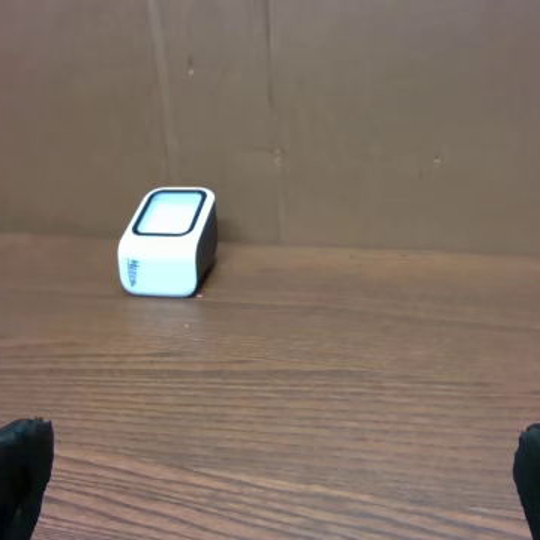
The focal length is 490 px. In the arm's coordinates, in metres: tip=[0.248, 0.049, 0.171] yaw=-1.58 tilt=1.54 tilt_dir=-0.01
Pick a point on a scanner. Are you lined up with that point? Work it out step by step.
Scanner: pixel (170, 245)
Going straight down, the gripper lands: below the picture
Offset right in the picture: about -0.128 m
Offset up in the picture: about 0.398 m
Picture right, in the arm's axes = (cos(yaw), sin(yaw)) = (cos(-1.58), sin(-1.58)) = (-0.009, -1.000)
Picture up, in the arm's axes = (-sin(yaw), cos(yaw)) = (1.000, -0.009)
Move = offset right * picture right + offset up * picture up = -0.128 * (-0.009, -1.000) + 0.398 * (1.000, -0.009) = (0.399, 0.124) m
Goal = tip + move = (0.248, 0.049) + (0.399, 0.124) = (0.647, 0.173) m
Length of the move = sqrt(0.399^2 + 0.124^2) = 0.418 m
Lined up (within 0.02 m)? 0.418 >= 0.02, so no
